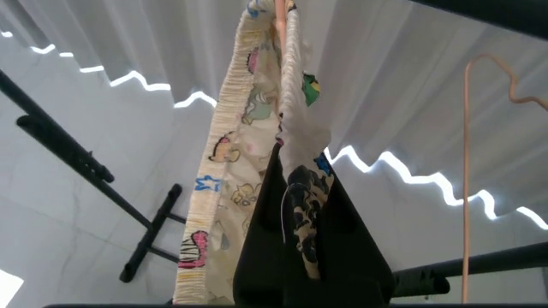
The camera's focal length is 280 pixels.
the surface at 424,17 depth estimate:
68.3 cm
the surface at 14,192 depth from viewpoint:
114.5 cm
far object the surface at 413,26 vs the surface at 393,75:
the surface at 393,75
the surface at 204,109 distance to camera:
137.8 cm
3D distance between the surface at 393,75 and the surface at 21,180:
153.0 cm
